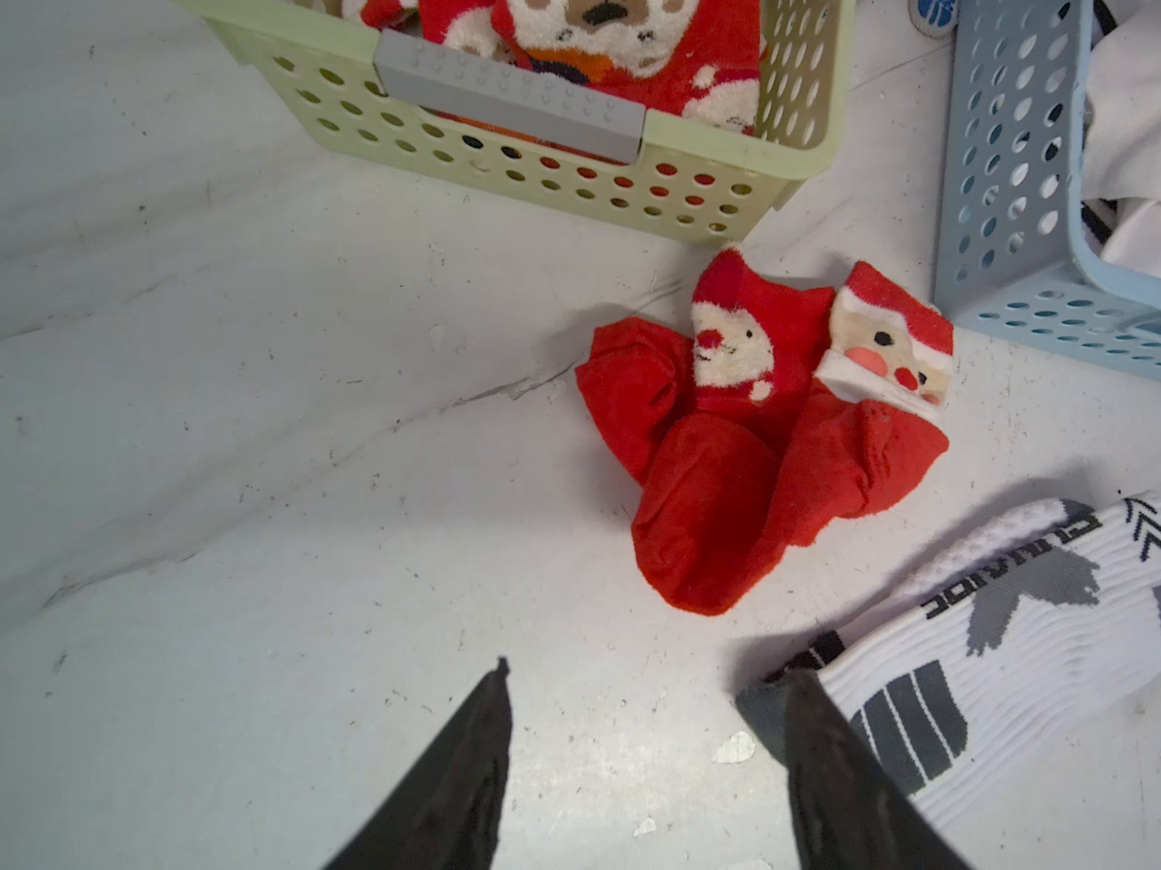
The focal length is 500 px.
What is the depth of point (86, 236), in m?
0.197
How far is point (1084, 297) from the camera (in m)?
0.203
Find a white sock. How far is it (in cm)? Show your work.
Pixel: (1020, 651)
Edges: (975, 572), (1080, 719)
Size in pixels = sqrt((1080 - 975)^2 + (719 - 572)^2) = 181 px
Physical size ≈ 8.4 cm
Depth = focal length * physical size / size in pixels = 500 * 8.4 / 181 = 23.2 cm
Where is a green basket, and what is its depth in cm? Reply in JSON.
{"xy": [702, 184], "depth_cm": 19.1}
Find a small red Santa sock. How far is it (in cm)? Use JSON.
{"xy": [866, 444], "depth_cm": 18.4}
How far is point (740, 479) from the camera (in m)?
0.199
